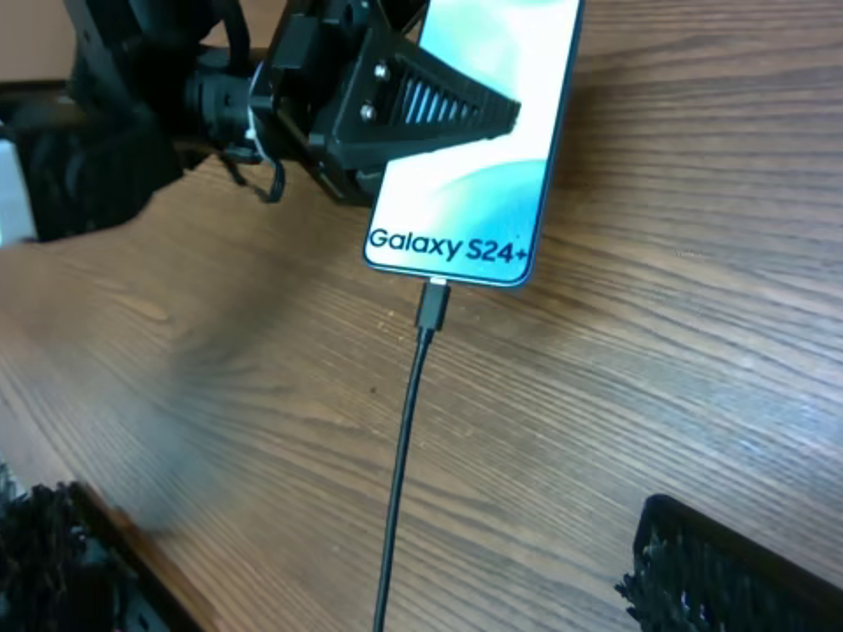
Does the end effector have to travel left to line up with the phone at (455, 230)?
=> no
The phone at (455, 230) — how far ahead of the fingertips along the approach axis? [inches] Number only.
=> 6.5
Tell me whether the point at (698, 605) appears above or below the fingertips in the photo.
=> below
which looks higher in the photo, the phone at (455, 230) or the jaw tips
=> the phone at (455, 230)
